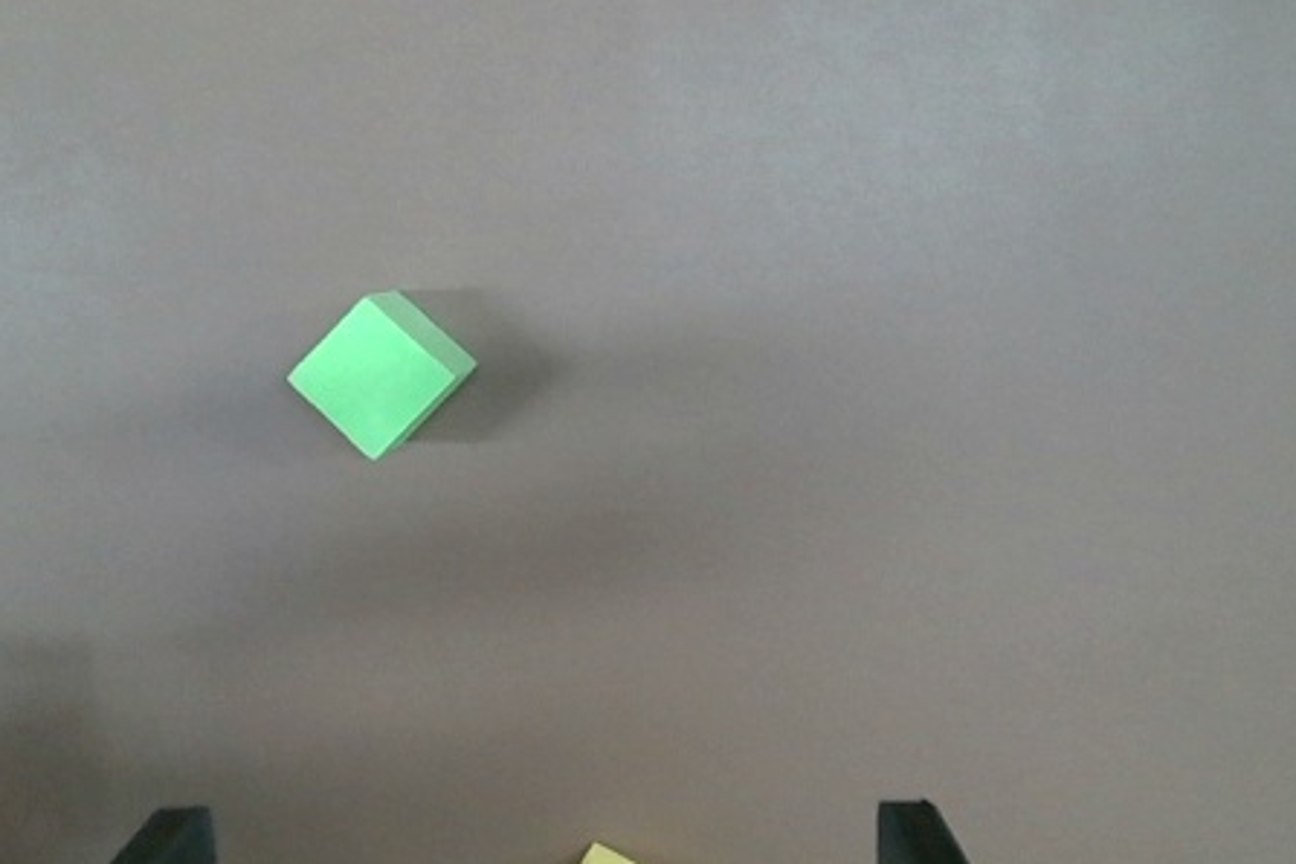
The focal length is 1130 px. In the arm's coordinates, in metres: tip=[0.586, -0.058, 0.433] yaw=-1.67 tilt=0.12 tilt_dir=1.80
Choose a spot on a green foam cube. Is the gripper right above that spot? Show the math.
Green foam cube: pixel (381, 375)
Going straight down, the gripper lands at: (687, 398)
Offset right in the picture ≈ -0.144 m
Offset up in the picture ≈ 0.021 m
Picture right, in the arm's axes = (cos(yaw), sin(yaw)) = (cos(-1.67), sin(-1.67)) = (-0.099, -0.995)
Picture up, in the arm's axes = (-sin(yaw), cos(yaw)) = (0.995, -0.099)
Move = offset right × picture right + offset up × picture up = -0.144 × (-0.099, -0.995) + 0.021 × (0.995, -0.099) = (0.035, 0.141) m
Target = tip + move = (0.586, -0.058) + (0.035, 0.141) = (0.621, 0.083) m
Length of the move = √(0.035² + 0.141²) = 0.145 m
Lined up (within 0.02 m)? 0.145 ≥ 0.02, so no
